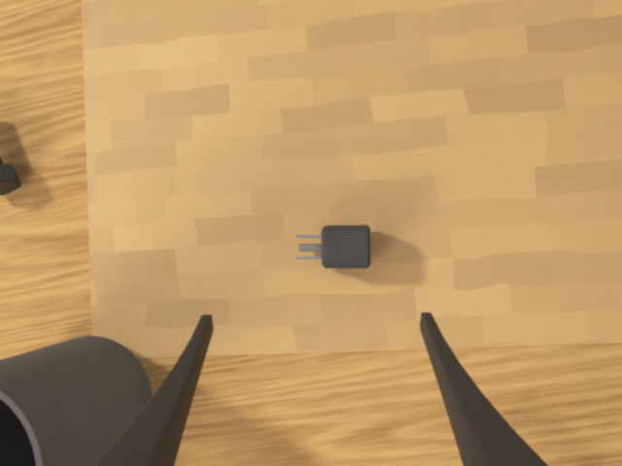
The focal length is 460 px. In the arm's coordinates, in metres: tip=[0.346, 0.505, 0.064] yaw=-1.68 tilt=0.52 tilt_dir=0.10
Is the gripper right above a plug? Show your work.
Plug: pixel (340, 247)
Spot straight below the gripper: (336, 294)
Error right in the image ≈ 0.005 m
Error up in the image ≈ 0.029 m
Image right, in the arm's axes = (cos(yaw), sin(yaw)) = (cos(-1.68), sin(-1.68)) = (-0.109, -0.994)
Image up, in the arm's axes = (-sin(yaw), cos(yaw)) = (0.994, -0.109)
Move = error right × image right + error up × image up = 0.005 × (-0.109, -0.994) + 0.029 × (0.994, -0.109) = (0.028, -0.008) m
New position = tip + move = (0.346, 0.505) + (0.028, -0.008) = (0.374, 0.497) m
Distance to move = √(0.028² + (-0.008)²) = 0.029 m
Lined up (within 0.02 m)? 0.029 ≥ 0.02, so no
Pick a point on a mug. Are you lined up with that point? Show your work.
Mug: pixel (68, 401)
Spot straight below the gripper: (336, 294)
Error right in the image ≈ -0.129 m
Error up in the image ≈ -0.047 m
Image right, in the arm's axes = (cos(yaw), sin(yaw)) = (cos(-1.68), sin(-1.68)) = (-0.109, -0.994)
Image up, in the arm's axes = (-sin(yaw), cos(yaw)) = (0.994, -0.109)
Move = error right × image right + error up × image up = -0.129 × (-0.109, -0.994) + (-0.047) × (0.994, -0.109) = (-0.033, 0.133) m
New position = tip + move = (0.346, 0.505) + (-0.033, 0.133) = (0.313, 0.638) m
Distance to move = √((-0.033)² + 0.133²) = 0.137 m
Lined up (within 0.02 m)? 0.137 ≥ 0.02, so no
